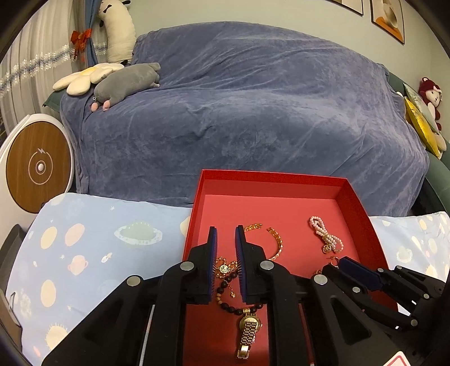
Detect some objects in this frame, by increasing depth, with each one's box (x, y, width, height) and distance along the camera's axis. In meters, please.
dark bead bracelet: [216, 272, 48, 44], 0.153 m
pearl bracelet: [309, 216, 35, 38], 0.197 m
gold bracelet: [244, 224, 39, 37], 0.221 m
red box: [183, 170, 205, 196], 0.267 m
gray plush toy: [91, 63, 70, 49], 0.664 m

